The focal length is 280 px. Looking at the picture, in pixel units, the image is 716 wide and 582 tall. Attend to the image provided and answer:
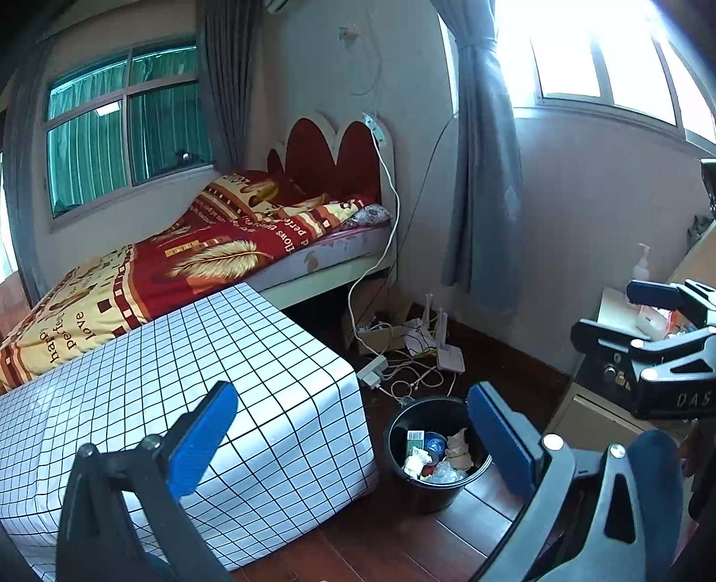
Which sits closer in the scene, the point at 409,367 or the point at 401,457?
the point at 401,457

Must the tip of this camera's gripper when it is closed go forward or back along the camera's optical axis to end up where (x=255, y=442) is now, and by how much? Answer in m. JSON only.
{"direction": "forward", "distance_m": 0.203}

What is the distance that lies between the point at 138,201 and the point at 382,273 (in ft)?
6.25

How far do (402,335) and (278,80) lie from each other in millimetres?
2023

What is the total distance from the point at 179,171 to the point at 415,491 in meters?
2.43

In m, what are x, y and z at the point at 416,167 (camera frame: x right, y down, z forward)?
(0.278, -0.572, 1.012)

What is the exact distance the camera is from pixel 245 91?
1.62 m

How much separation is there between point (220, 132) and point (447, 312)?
2.05 metres

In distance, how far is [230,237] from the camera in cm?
95.7

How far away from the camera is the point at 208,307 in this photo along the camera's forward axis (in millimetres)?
680

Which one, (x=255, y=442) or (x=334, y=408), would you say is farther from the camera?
(x=334, y=408)

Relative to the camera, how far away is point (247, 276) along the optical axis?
2.758 feet

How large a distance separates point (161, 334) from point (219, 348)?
22.6cm

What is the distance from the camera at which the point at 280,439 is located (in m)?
0.36

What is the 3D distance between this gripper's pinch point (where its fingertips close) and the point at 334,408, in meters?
0.32

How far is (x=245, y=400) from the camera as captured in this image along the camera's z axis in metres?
0.38

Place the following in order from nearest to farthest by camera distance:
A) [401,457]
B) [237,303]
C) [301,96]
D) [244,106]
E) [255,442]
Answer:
1. [255,442]
2. [401,457]
3. [237,303]
4. [301,96]
5. [244,106]

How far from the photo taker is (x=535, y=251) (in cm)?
75.2

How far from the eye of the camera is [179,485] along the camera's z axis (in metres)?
0.06

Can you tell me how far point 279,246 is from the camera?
888mm

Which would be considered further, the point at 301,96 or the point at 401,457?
the point at 301,96

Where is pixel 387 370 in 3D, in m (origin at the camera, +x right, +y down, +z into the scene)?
(0.144, 0.248, 1.017)

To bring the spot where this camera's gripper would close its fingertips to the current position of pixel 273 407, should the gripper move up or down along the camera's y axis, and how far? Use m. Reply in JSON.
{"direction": "down", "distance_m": 0.112}

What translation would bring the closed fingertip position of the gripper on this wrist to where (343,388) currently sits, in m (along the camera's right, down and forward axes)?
(-0.010, 0.095, 0.288)

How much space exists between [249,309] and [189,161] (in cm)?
211.5

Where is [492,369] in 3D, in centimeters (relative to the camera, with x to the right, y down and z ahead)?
(56.5, 25.3, 96.1)

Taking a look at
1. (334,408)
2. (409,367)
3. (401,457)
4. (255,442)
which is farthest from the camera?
(409,367)
